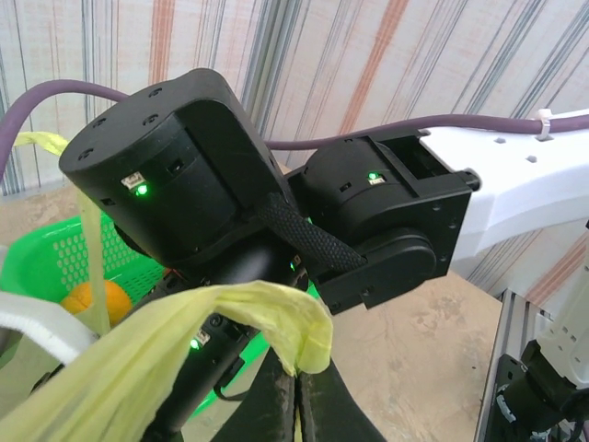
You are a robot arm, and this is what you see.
Could you estimate how far the surface at 438,320 is from the camera (centimetres)? Number only. Answer: 60.8
How far away does the surface at 103,166 sit from the point where this was shot (centimetres)? Number only. Answer: 12.0
Compare the surface at 421,342 with the surface at 449,26: which one is closer to the camera? Answer: surface at 421,342
Depth-wise, which is further back, the surface at 152,51 or the surface at 362,68? Answer: surface at 362,68
If you measured straight from the surface at 152,51 to the surface at 438,320 with a ruler, what would you get (centimetres)? Number only. Answer: 69.5
